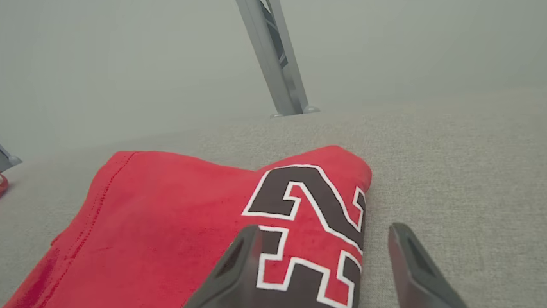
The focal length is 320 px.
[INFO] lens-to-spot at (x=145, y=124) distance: 84.1 centimetres
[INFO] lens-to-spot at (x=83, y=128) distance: 92.3 centimetres
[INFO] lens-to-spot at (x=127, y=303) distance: 16.2 centimetres
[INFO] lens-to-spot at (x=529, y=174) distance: 17.3 centimetres
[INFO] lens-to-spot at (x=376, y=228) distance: 17.4 centimetres
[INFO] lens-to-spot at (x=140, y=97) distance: 79.6 centimetres
